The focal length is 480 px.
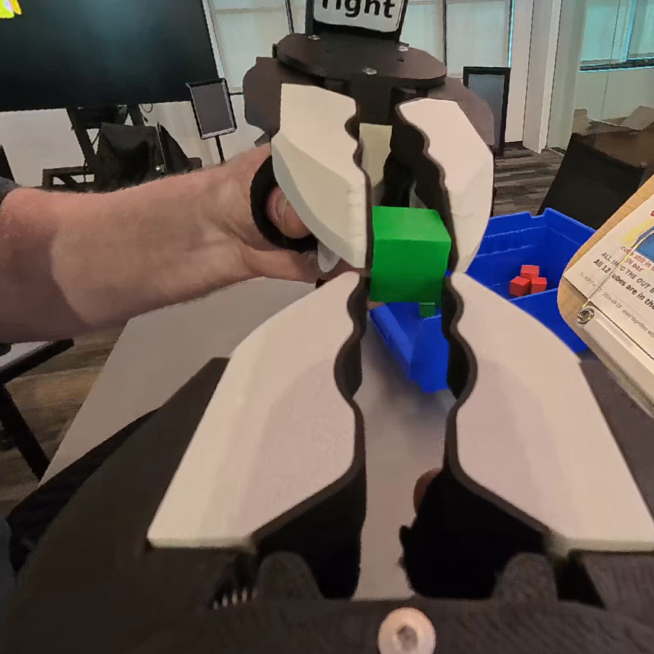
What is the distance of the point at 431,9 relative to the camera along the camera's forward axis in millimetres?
4538

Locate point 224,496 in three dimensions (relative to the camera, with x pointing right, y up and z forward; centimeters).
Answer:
(-1.3, -2.4, 7.2)

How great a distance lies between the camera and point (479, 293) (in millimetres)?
111

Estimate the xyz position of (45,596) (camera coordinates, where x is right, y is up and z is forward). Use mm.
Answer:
(-32, -32, 64)

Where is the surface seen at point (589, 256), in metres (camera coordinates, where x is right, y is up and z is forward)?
(0.190, 0.051, 0.310)

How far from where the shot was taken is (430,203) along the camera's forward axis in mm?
149

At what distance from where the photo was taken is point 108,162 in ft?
7.54

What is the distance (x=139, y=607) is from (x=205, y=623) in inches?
0.43

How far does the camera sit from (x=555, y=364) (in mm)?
87

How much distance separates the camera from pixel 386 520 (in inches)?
14.97

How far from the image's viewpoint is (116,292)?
35.1 centimetres

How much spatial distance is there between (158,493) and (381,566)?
1.050 ft

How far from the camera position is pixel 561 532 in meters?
0.06

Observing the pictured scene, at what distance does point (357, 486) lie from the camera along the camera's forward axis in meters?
0.07
